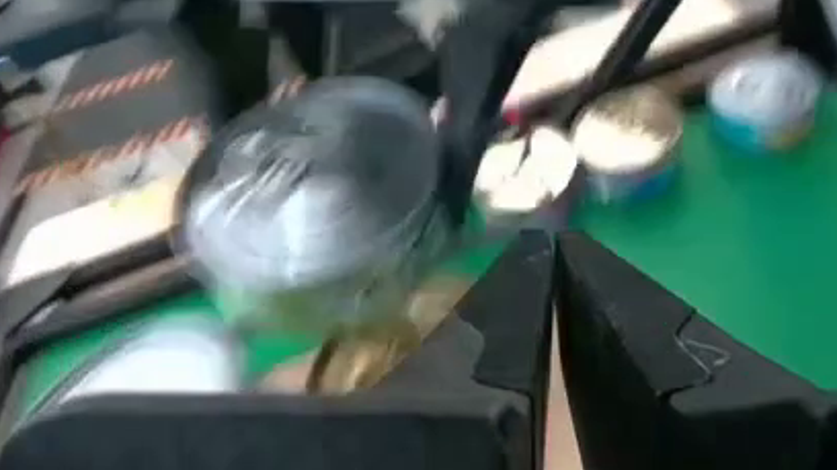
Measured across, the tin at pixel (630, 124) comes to 8.0cm.
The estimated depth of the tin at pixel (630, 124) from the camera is 53.0cm.
